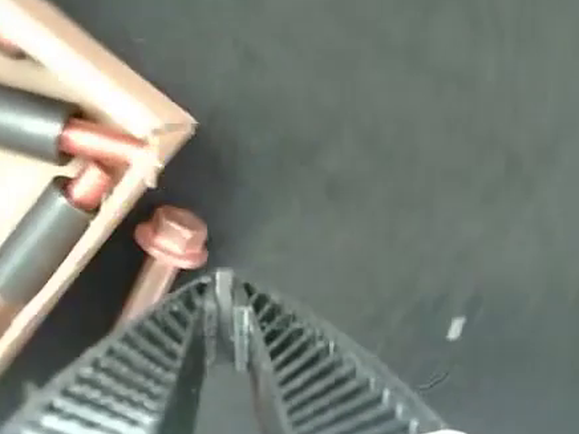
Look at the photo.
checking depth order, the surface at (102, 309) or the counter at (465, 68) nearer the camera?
The counter at (465, 68).
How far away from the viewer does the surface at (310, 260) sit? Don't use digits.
One hundred fifty-five millimetres.
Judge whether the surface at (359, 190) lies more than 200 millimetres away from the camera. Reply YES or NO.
NO.
